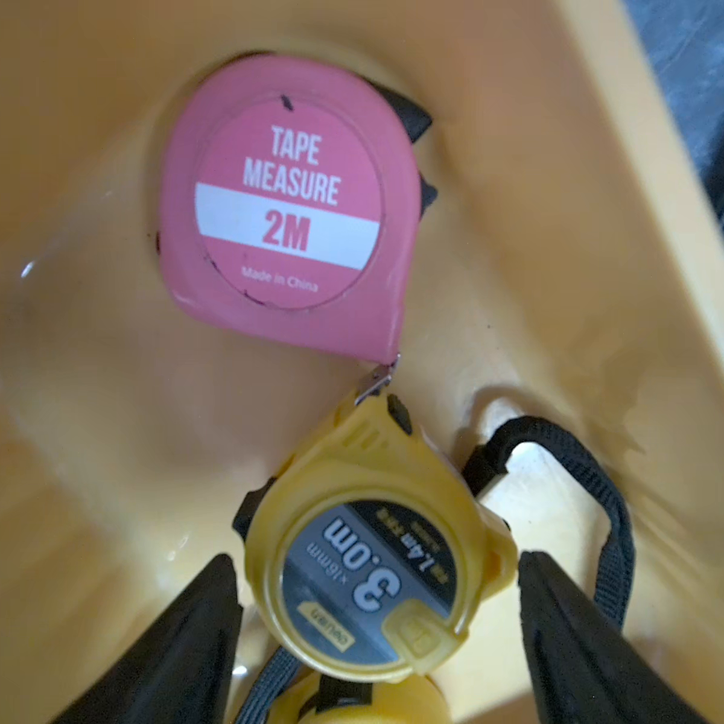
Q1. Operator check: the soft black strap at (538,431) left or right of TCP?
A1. right

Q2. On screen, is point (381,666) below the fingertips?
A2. yes

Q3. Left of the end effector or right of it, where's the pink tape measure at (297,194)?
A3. left

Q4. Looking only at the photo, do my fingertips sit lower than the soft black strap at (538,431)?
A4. yes

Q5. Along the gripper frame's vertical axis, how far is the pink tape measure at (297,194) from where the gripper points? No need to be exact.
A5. up: 0.08 meters

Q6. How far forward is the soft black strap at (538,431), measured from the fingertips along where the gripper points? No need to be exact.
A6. 0.03 meters

